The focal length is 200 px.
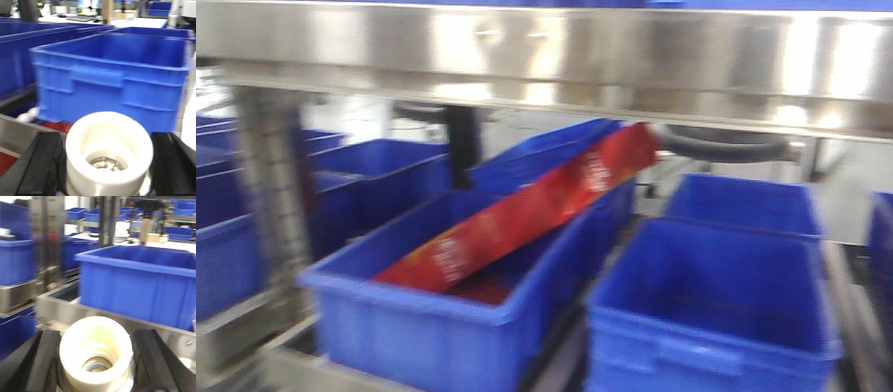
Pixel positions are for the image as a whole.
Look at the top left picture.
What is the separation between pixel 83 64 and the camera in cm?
38.5

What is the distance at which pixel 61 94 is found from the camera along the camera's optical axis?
45.1 cm

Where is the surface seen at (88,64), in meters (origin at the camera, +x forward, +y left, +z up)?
(0.379, 0.019, 0.064)

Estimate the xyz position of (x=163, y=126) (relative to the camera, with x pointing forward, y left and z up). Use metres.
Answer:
(0.380, -0.124, -0.054)

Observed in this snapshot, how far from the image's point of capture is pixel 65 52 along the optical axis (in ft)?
1.71

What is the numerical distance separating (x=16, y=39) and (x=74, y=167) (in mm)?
548

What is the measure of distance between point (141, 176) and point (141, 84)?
11.00 inches

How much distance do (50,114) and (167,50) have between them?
500 millimetres

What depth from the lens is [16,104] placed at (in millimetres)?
562

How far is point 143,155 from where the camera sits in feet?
0.32

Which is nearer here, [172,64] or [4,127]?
[4,127]

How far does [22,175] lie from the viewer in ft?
0.26

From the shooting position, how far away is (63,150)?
113mm

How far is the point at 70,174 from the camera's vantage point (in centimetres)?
9.6

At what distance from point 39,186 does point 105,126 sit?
0.05 metres

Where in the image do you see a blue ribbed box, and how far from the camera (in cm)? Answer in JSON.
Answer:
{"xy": [113, 78], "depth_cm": 36.3}

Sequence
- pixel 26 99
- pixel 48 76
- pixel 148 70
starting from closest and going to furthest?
pixel 148 70, pixel 48 76, pixel 26 99

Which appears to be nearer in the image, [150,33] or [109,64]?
[109,64]
